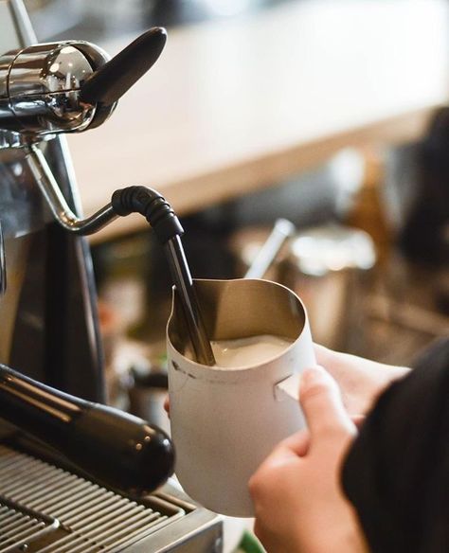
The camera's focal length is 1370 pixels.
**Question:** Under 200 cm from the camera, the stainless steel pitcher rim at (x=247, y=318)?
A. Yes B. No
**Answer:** A.

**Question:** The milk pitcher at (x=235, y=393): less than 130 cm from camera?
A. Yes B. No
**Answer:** A.

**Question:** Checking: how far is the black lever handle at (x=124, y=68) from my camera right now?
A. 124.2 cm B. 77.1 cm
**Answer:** B.

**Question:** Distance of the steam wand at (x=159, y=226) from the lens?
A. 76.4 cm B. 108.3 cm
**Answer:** A.

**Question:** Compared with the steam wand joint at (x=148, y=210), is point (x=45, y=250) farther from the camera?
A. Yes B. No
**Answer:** A.

